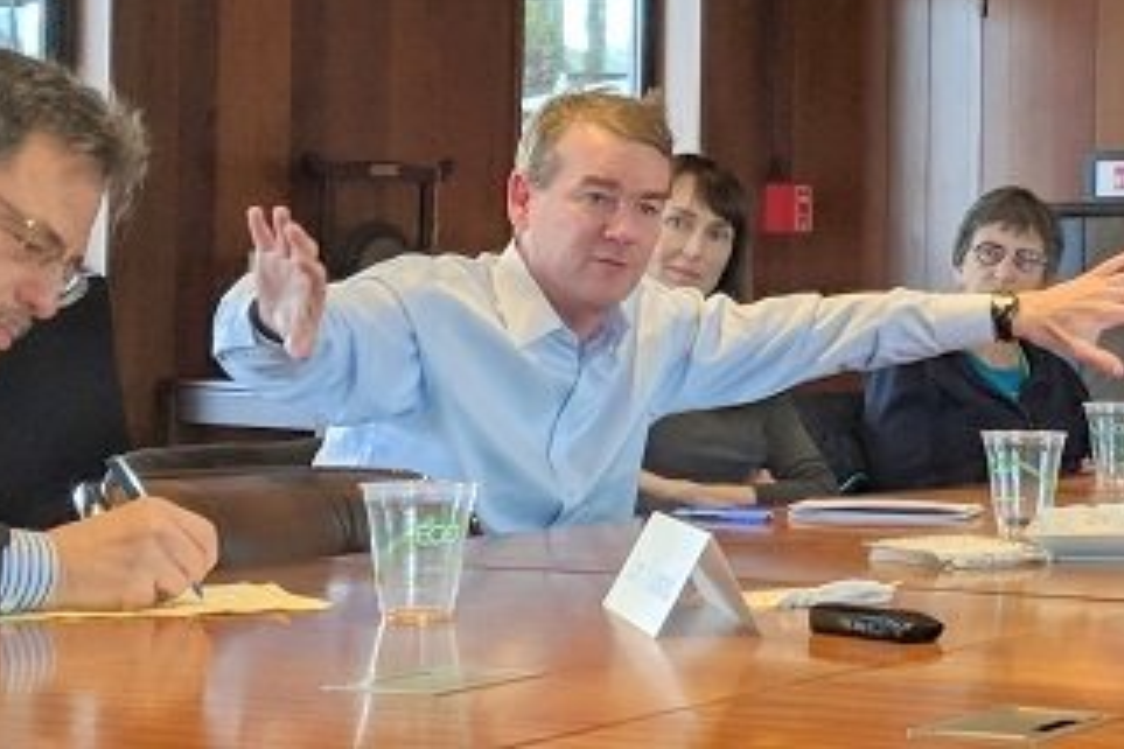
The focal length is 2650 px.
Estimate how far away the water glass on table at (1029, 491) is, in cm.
275.4
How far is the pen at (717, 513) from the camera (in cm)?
314.9
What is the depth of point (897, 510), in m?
3.165
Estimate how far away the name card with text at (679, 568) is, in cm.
201.2
